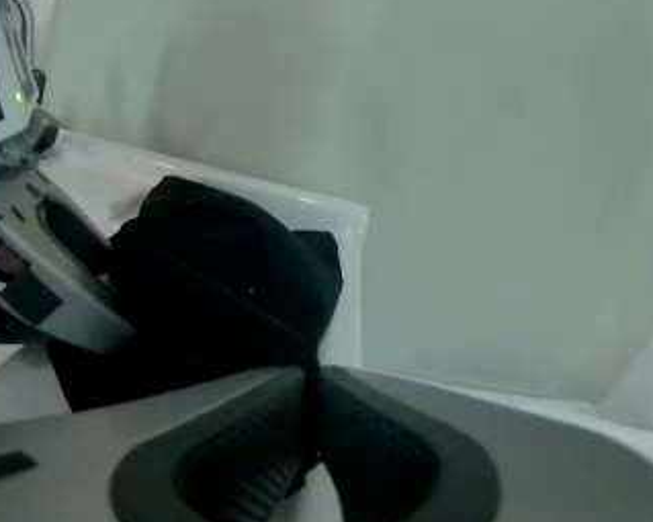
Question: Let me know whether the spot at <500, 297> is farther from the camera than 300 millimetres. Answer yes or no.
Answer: yes

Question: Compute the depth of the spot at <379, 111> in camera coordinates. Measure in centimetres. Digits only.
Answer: 44.3

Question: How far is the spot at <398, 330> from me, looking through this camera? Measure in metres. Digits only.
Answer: 0.614

